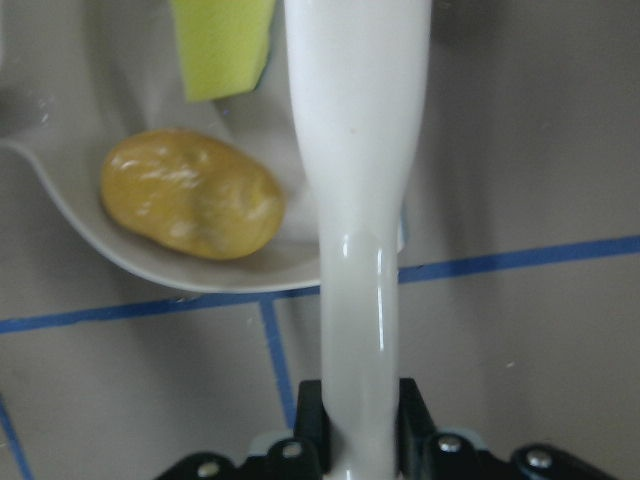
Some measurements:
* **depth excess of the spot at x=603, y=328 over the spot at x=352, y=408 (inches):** 5.1
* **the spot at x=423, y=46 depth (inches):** 5.0
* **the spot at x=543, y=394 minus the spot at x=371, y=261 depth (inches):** 5.9
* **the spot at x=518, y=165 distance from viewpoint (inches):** 9.6
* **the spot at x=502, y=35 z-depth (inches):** 9.0
